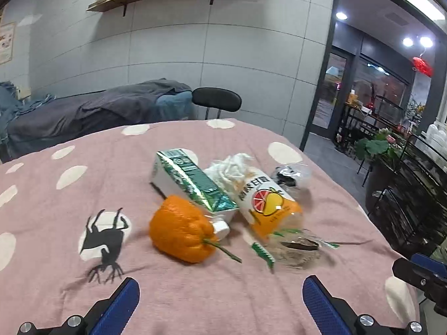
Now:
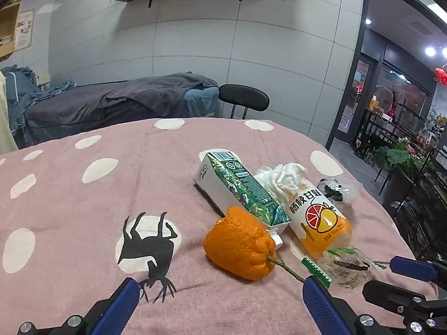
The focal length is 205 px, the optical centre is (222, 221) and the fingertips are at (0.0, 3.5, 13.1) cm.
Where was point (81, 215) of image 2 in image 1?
[53, 216]
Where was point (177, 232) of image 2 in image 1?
[129, 223]
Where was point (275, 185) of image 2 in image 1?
[222, 176]
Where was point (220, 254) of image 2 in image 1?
[159, 239]
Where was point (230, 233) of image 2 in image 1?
[165, 218]
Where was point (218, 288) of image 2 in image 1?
[161, 270]
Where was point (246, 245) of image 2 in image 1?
[180, 228]
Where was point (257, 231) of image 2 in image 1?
[190, 215]
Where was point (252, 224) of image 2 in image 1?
[187, 209]
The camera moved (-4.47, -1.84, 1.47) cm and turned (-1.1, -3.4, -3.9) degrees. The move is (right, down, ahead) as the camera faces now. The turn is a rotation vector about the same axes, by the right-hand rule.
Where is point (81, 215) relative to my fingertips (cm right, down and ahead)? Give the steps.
In image 1: (53, 216)
Lens distortion: too large to triangulate
Estimated depth ≈ 21.7 cm
Right of the camera ≈ -18.2 cm
Down from the camera ≈ -0.8 cm
From the fingertips = (right, down, depth) − fingertips = (-18.2, -0.8, 21.7) − (0.0, 3.5, 13.1) = (-18.2, -4.3, 8.6) cm
Would closing now pinch that exact spot? no
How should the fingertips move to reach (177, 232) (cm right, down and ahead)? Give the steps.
In image 1: (129, 223)
Lens distortion: too large to triangulate
Estimated depth ≈ 20.1 cm
Right of the camera ≈ -4.6 cm
Down from the camera ≈ 1.1 cm
From the fingertips = (right, down, depth) − fingertips = (-4.6, 1.1, 20.1) − (0.0, 3.5, 13.1) = (-4.6, -2.4, 7.0) cm
Would closing now pinch that exact spot? no
